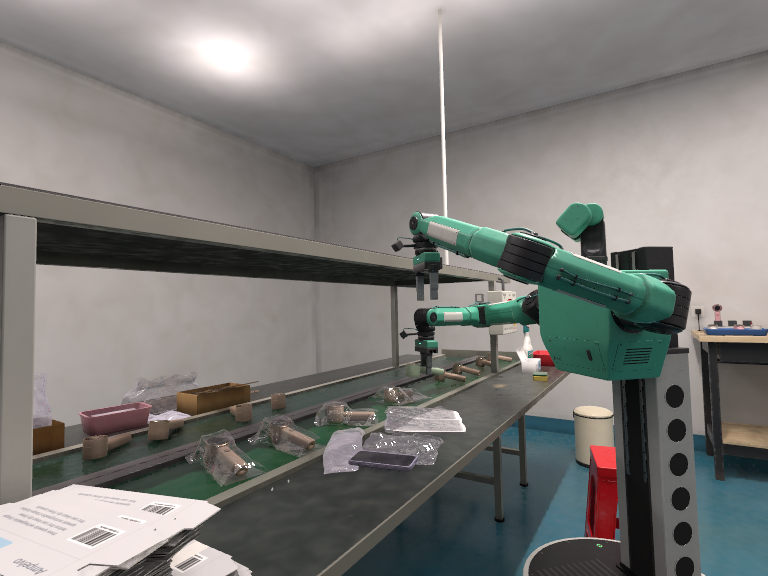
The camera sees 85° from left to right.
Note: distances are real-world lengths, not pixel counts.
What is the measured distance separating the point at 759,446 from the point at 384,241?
3.453m

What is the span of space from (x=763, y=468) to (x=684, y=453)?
7.868 feet

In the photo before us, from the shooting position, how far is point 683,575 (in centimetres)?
119.5

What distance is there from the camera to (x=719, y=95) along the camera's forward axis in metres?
3.157

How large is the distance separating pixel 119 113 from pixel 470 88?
2.823 m

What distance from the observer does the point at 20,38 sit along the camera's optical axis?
2.719m

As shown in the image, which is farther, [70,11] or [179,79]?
[179,79]

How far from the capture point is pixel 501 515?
2176mm

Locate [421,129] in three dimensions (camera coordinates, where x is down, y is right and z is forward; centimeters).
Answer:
(-159.2, 37.7, 424.0)

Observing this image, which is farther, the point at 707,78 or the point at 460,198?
the point at 460,198

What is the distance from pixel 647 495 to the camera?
1.245 meters

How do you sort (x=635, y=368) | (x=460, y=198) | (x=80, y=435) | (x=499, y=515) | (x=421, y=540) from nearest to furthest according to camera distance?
(x=635, y=368)
(x=80, y=435)
(x=421, y=540)
(x=499, y=515)
(x=460, y=198)

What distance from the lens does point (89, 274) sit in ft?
10.247

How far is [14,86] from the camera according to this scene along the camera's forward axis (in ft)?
9.176

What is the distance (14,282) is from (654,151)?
4.008 meters

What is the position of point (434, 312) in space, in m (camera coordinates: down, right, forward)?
(0.094, 0.194, 1.624)

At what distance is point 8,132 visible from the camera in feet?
9.054

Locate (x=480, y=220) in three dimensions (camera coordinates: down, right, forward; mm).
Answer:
(-659, 941, 4118)

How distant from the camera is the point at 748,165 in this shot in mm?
3056

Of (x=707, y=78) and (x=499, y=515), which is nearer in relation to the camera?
(x=499, y=515)

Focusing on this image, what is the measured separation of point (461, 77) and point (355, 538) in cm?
338.5

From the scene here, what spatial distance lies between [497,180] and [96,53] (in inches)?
130.52

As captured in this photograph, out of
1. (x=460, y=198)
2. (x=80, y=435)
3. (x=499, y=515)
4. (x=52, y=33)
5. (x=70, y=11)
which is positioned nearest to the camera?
(x=80, y=435)
